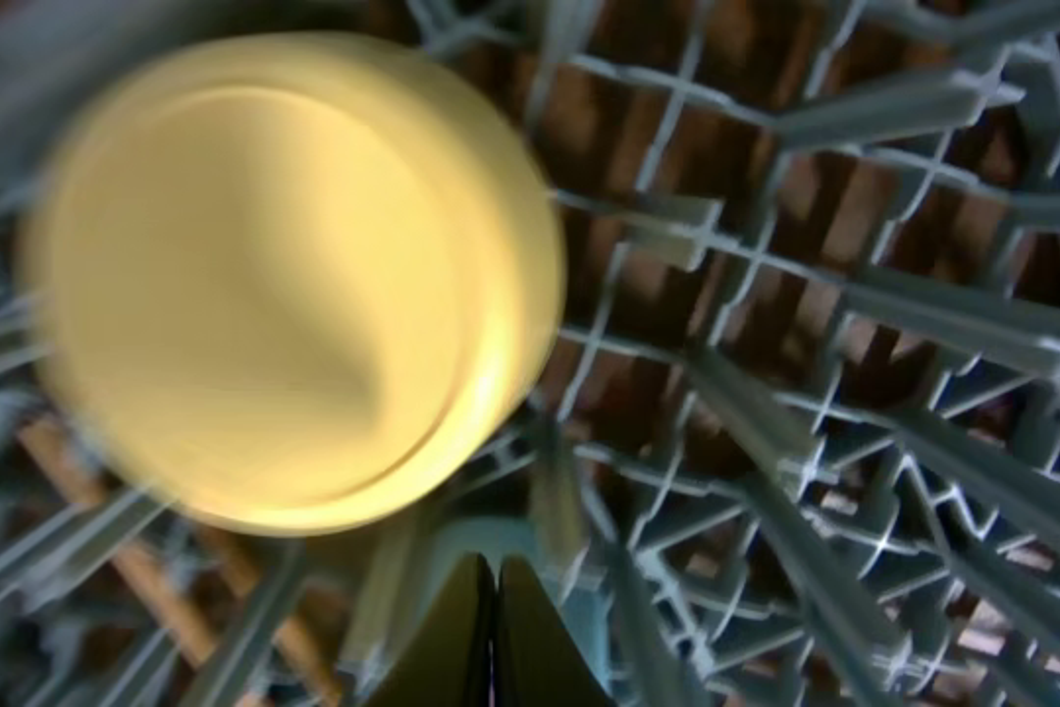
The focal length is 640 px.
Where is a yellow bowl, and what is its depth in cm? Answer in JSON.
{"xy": [295, 254], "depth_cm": 11.7}
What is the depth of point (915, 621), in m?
0.227
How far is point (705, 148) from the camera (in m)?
0.199
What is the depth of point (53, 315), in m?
0.123
